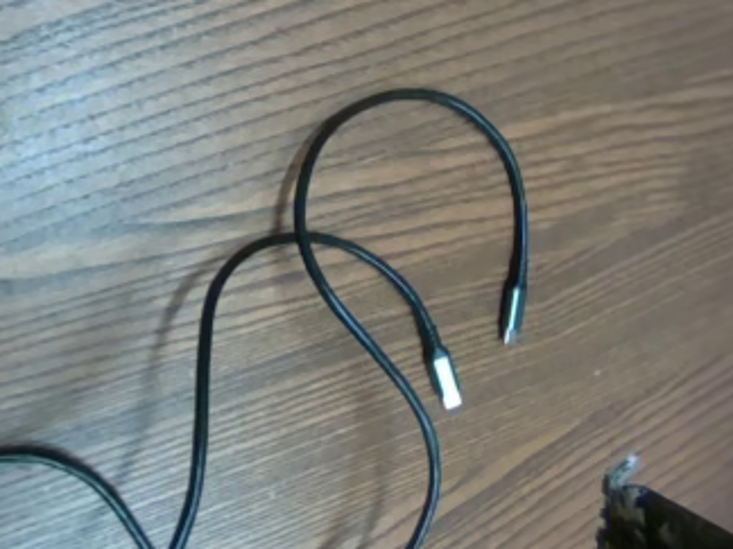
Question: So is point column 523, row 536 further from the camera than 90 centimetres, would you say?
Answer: Nope.

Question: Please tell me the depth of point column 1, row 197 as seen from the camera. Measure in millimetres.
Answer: 255 millimetres.

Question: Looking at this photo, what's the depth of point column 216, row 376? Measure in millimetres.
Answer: 307 millimetres.

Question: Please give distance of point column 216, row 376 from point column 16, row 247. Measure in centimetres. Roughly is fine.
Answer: 10 centimetres.

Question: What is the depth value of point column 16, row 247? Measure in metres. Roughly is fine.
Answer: 0.26 metres.

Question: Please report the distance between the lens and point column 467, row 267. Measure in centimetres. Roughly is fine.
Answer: 37 centimetres.

